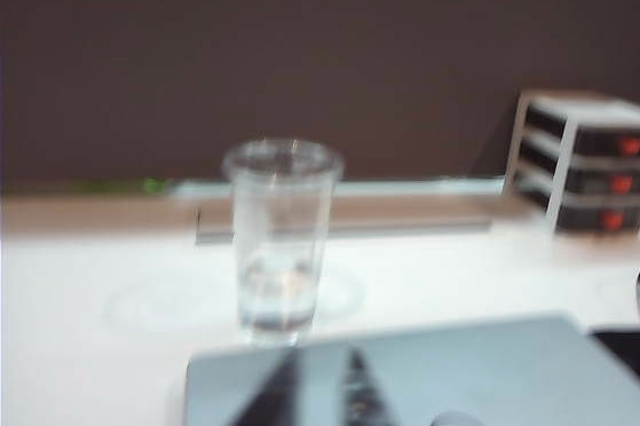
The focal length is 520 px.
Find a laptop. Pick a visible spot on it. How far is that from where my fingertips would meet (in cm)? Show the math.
Where the fingertips would meet: pixel (325, 367), depth ≈ 9.5 cm
Laptop: pixel (481, 377), depth ≈ 38.2 cm
Ahead = object depth - fingertip depth = 38.2 - 9.5 = 28.7 cm
Right of the fingertips ≈ 8.6 cm
Down from the fingertips ≈ 12.1 cm
Distance = sqrt(ahead^2 + right^2 + down^2) = sqrt(28.7^2 + 8.6^2 + 12.1^2) = 32.3 cm
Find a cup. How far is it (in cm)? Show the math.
Pixel: (281, 233)
Edges: (283, 139), (283, 338)
Size in pixels = 338 - 139 = 199 px
Actual size ≈ 16.6 cm
Distance from the camera = focal length * actual size / size in pixels = 520 * 16.6 / 199 = 43.4 cm
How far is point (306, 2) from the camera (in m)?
0.647
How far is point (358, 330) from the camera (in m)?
0.459
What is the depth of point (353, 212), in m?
0.710
